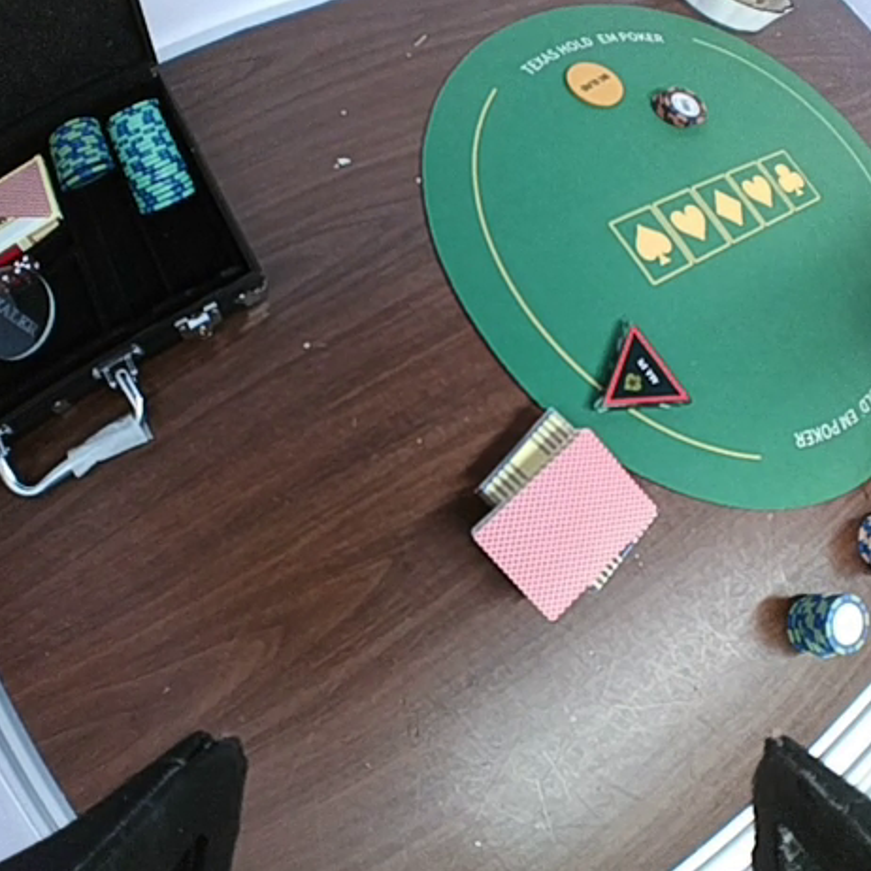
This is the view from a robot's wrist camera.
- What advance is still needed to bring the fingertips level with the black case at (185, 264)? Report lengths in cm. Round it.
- I'd say 30 centimeters.
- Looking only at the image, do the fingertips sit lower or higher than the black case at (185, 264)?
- The fingertips are lower in the image.
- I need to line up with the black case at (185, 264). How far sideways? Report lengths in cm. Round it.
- Best guess: 19 centimeters to the left.
